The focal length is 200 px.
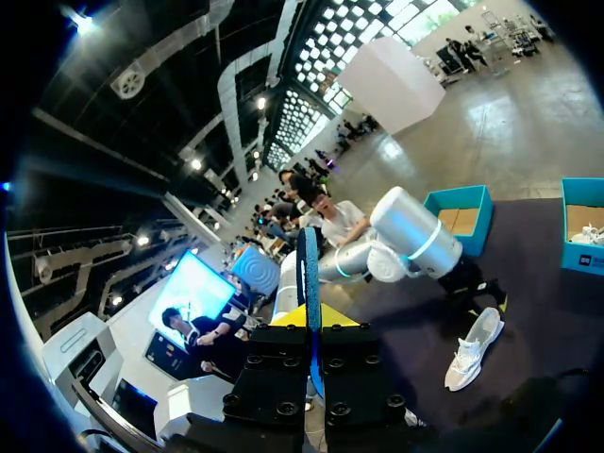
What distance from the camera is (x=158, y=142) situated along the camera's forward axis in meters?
3.56

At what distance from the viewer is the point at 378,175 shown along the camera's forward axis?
442.8 centimetres

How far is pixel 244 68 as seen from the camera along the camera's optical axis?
13.451 ft

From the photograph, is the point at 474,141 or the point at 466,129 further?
the point at 466,129

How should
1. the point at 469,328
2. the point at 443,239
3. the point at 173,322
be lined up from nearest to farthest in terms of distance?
the point at 443,239 → the point at 469,328 → the point at 173,322

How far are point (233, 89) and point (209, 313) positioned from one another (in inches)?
232.33

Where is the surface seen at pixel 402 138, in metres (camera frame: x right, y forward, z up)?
(2.496, 4.852, 2.685)

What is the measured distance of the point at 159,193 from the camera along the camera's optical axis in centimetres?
475.9

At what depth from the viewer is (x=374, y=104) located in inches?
192.94

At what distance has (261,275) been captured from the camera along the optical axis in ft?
10.86

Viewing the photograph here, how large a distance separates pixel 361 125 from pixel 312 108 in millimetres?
2030

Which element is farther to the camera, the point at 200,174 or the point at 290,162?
the point at 290,162

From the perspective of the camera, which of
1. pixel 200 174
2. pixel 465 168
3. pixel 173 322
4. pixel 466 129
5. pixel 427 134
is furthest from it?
pixel 200 174

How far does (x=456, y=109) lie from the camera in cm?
321.7

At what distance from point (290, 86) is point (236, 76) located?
107.18 inches

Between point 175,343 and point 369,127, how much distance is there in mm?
8147

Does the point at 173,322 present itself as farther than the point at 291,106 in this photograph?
No

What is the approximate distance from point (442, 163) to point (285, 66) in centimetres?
674.4

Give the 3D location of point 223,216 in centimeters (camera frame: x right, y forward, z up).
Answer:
(-357.2, 712.6, 59.9)

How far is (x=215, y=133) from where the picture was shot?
553.3cm

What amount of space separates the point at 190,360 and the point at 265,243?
371.2 centimetres

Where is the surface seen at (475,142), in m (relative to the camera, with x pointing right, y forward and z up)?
(2.520, 2.136, 1.404)

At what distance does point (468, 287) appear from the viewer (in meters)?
0.29
